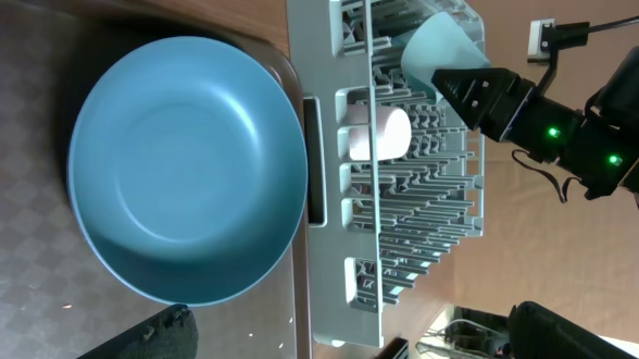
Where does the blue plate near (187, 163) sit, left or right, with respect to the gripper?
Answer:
left
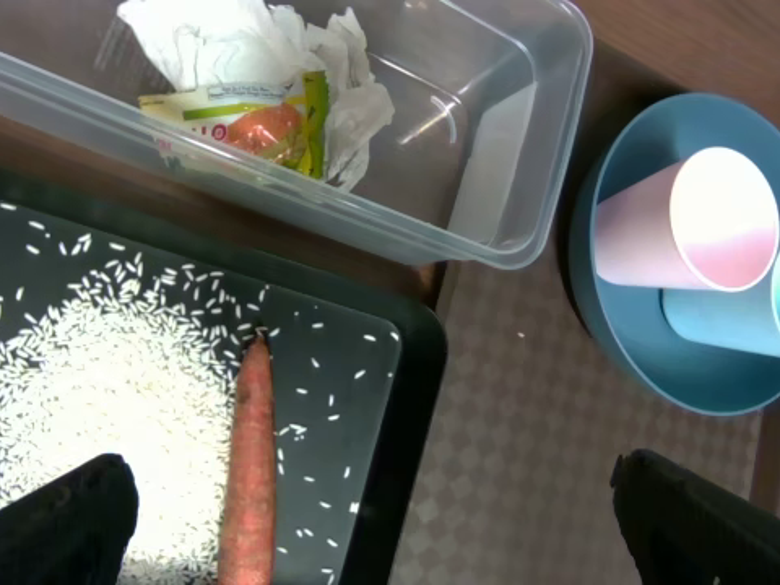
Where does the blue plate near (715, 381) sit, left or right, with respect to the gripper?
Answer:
right
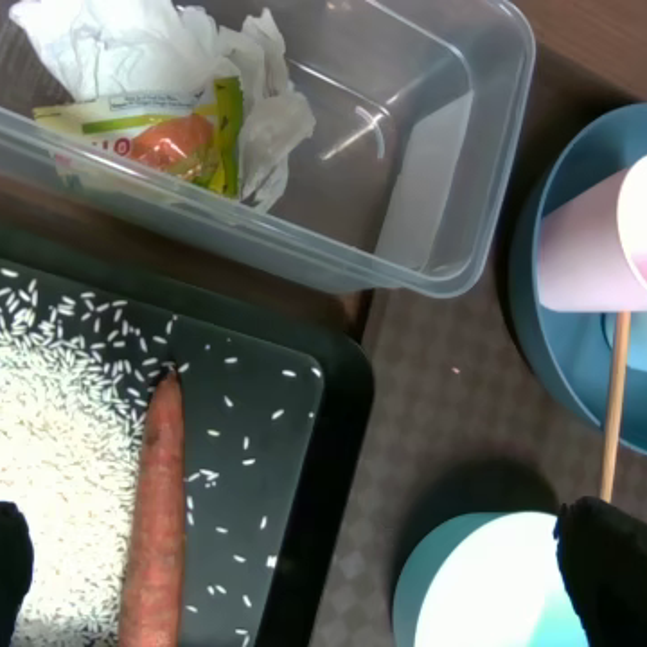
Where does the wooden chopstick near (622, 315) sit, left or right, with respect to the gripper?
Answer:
right
